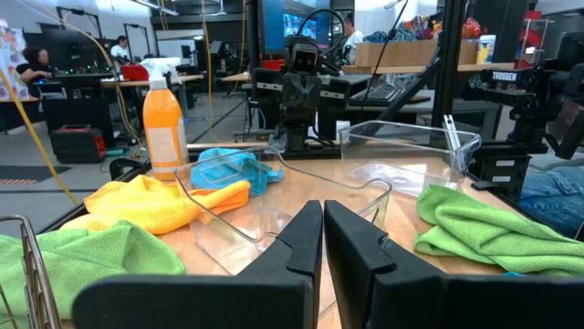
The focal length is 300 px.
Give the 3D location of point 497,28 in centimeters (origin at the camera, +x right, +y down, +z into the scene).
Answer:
(197.3, -134.4, 283.3)

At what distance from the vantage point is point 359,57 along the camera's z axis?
210.0cm

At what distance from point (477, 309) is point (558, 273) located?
396 millimetres

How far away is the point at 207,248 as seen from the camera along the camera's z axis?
414 millimetres

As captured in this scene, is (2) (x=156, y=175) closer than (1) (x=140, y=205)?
No

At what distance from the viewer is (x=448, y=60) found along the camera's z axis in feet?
2.254

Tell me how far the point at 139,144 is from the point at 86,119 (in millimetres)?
719

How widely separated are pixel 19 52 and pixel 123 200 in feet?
17.008

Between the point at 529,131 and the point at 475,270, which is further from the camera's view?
the point at 529,131

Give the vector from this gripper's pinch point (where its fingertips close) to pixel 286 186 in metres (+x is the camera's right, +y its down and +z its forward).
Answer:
(-0.027, 0.020, 0.497)

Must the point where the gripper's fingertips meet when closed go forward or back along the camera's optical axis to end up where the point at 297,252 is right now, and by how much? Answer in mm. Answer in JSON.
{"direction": "back", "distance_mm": 42}

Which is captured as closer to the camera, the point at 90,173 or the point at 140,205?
the point at 140,205

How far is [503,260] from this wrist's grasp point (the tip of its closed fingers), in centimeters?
34.0

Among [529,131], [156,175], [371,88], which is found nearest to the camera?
[156,175]

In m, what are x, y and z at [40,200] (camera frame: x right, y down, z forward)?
(-2.342, 0.304, 2.700)

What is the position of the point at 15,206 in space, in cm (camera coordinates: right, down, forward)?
(-245.7, 34.7, 258.4)

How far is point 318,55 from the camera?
1.893 ft

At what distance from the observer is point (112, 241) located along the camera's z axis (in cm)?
34.7

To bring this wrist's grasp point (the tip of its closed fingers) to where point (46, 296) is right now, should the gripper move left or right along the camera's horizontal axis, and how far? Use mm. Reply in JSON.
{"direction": "left", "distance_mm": 166}

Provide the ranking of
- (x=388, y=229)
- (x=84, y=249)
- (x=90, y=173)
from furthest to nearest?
1. (x=90, y=173)
2. (x=388, y=229)
3. (x=84, y=249)

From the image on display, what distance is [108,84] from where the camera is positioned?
4061 millimetres

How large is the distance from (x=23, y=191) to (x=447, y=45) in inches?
150.51

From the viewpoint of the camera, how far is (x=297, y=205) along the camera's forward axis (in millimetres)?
529

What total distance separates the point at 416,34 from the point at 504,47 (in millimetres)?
934

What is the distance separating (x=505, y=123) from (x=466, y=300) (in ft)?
12.364

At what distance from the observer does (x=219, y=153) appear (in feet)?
1.923

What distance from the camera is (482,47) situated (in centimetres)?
238.8
